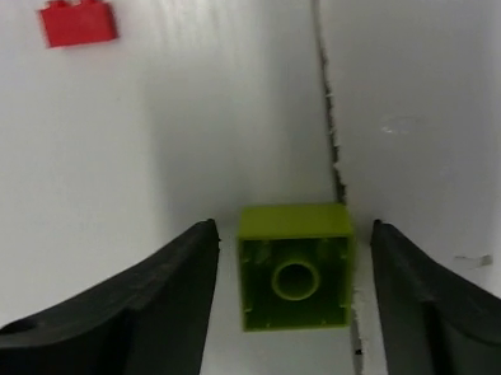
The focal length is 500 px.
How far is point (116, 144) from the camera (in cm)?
14.3
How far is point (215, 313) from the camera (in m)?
0.165
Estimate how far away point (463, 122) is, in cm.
14.4
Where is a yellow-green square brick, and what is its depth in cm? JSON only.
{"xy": [294, 248], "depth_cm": 14.0}
